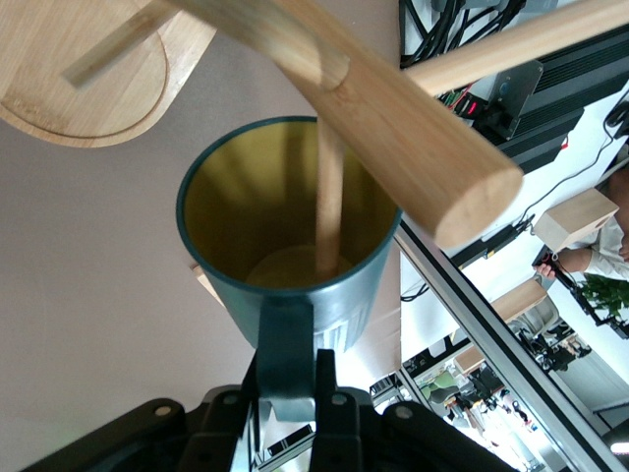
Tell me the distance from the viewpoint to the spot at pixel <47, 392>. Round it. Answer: 56 cm
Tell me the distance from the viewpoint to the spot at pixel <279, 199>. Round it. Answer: 19 cm
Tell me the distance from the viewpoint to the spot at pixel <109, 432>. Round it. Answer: 10 cm
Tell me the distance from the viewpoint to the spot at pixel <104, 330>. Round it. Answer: 52 cm
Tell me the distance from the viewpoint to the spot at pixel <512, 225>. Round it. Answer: 104 cm
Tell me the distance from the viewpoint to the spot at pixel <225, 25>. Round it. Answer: 7 cm
